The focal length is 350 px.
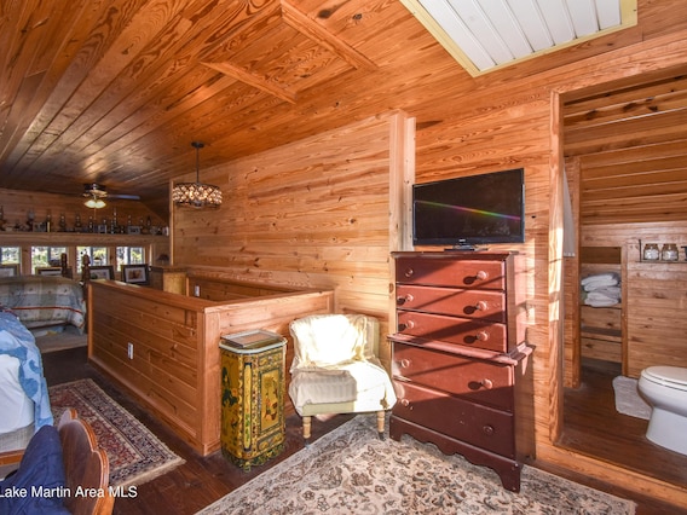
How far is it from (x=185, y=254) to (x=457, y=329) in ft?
15.0

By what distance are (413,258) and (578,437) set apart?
5.71 ft

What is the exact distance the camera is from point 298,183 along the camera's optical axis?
3645 mm

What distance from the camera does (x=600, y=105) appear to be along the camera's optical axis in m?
2.51

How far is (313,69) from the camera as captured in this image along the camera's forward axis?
2.21 m

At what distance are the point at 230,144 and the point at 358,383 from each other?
286cm

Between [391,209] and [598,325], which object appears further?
[598,325]

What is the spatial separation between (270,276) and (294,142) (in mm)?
1508

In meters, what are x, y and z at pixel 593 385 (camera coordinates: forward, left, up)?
(3.48, -2.46, -1.26)

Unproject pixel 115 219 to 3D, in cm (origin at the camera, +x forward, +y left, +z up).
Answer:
(718, 479, 80)

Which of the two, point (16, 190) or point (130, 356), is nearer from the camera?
point (130, 356)

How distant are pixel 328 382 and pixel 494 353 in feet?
3.46

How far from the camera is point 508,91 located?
2412mm

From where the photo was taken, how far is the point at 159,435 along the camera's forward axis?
250 cm

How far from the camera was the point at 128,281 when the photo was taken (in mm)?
6973

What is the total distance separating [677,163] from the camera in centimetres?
295

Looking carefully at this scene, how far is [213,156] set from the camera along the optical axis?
4251 mm

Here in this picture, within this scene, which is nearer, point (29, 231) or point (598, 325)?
point (598, 325)

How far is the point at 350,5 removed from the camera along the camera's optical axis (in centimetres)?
159

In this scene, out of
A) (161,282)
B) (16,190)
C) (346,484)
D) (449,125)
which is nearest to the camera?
(346,484)

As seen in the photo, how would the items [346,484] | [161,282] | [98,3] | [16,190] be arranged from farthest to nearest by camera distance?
[16,190] > [161,282] > [346,484] > [98,3]

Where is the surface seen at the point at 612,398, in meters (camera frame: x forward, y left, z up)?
(3.16, -2.41, -1.26)

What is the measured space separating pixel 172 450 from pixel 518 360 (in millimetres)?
2295
